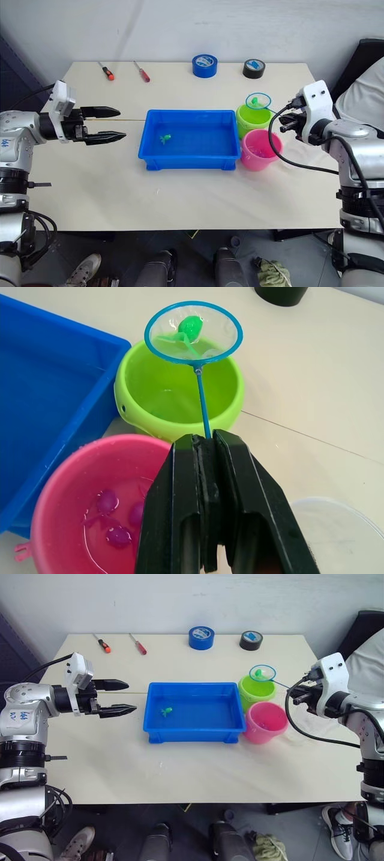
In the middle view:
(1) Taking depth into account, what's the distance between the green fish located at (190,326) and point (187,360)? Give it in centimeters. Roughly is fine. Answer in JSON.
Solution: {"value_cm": 3}
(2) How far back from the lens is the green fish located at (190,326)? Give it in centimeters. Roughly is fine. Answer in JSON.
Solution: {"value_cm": 18}
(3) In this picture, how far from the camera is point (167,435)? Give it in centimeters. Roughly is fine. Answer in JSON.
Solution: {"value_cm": 20}
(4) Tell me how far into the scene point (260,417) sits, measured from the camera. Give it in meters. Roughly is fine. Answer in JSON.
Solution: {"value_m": 0.32}
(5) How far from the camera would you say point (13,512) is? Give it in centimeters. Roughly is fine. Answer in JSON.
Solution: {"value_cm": 16}
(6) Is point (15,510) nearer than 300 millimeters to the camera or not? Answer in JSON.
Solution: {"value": true}
